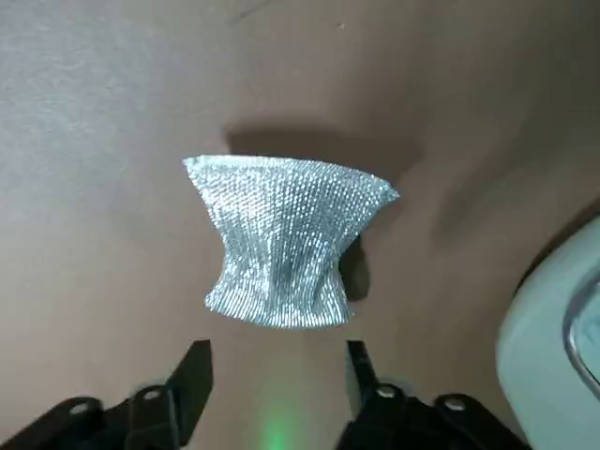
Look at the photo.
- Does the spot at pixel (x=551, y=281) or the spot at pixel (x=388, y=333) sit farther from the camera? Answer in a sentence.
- The spot at pixel (x=388, y=333) is further away.
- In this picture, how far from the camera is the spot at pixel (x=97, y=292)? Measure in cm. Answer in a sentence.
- It's about 23.3 cm away.
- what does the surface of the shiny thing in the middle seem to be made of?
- woven metallic silver mesh
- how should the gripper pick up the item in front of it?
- close the fingers gently around its narrower middle and lift it straight up.
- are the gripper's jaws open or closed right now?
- they're open, with a clear gap between them.
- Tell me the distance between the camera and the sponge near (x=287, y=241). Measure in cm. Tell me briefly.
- About 16.0 cm from the camera.
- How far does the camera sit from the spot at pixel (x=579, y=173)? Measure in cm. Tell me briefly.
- 18.2 cm, roughly.
